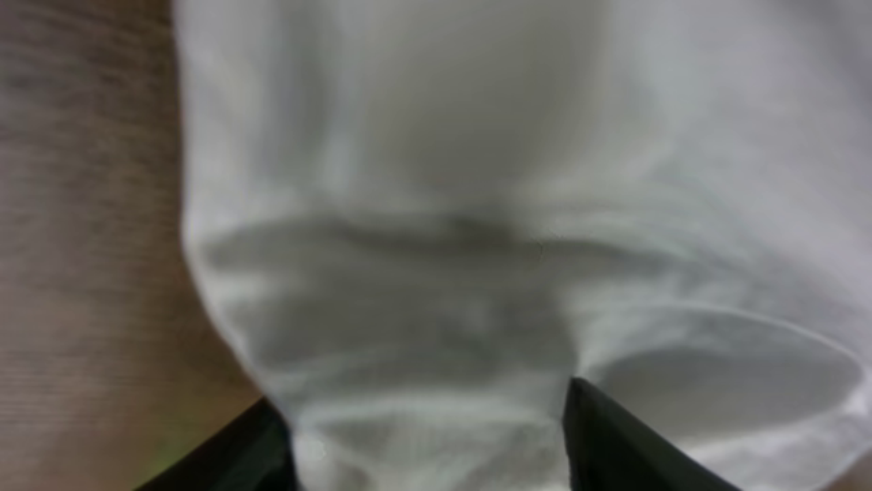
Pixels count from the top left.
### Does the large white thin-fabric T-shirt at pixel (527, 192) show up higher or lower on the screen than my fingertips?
higher

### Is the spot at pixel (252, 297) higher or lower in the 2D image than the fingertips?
higher

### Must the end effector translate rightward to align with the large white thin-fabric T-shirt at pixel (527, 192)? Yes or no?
yes

